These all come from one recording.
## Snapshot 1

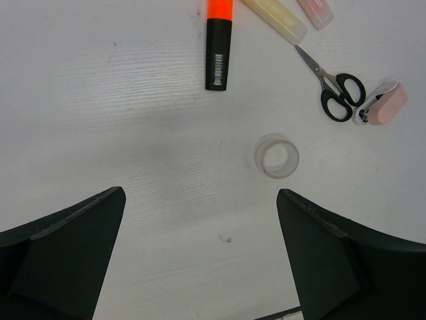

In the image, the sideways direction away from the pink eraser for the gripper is left.
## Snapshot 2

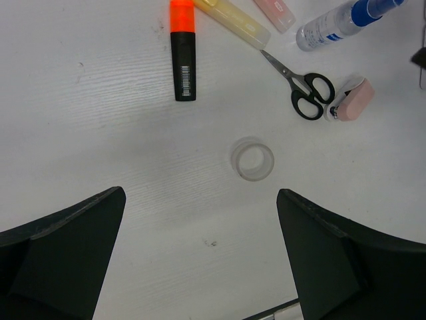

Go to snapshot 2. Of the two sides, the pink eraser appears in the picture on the right.
